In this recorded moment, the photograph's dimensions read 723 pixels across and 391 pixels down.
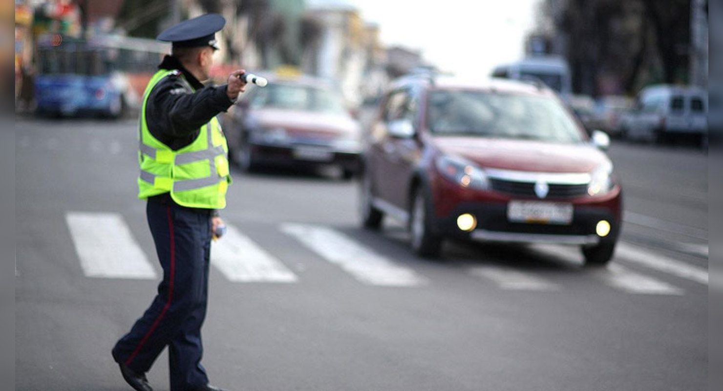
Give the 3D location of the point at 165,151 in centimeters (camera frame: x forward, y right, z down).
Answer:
(549, -88, -20)

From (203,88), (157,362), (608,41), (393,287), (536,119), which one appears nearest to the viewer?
(203,88)

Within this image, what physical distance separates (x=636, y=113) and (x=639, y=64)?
15.5m

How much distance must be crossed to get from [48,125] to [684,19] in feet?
94.8

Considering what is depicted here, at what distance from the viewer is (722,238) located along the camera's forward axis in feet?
10.0

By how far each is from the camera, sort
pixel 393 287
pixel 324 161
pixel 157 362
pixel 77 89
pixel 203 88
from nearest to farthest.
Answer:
1. pixel 203 88
2. pixel 157 362
3. pixel 393 287
4. pixel 324 161
5. pixel 77 89

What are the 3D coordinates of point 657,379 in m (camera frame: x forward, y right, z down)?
(6.57, 1.59, 0.99)

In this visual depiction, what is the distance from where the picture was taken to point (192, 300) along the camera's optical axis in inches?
215

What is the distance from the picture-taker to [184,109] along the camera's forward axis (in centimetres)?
512

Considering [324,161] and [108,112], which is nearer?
[324,161]

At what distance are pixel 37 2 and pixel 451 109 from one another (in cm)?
3995

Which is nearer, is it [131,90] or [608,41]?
[131,90]

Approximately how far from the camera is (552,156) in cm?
1077

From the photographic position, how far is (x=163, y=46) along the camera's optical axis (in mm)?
55906

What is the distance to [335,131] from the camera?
67.1ft

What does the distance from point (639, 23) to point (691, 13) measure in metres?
17.9

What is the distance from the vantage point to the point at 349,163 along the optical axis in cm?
2055

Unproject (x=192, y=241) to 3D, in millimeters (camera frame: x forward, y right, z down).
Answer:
(5484, -760, 207)

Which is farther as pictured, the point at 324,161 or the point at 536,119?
the point at 324,161

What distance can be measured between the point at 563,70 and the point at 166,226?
1812 inches

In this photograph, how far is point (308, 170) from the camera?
75.4 feet

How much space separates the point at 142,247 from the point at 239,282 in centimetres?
186

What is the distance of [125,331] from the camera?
7.33 meters
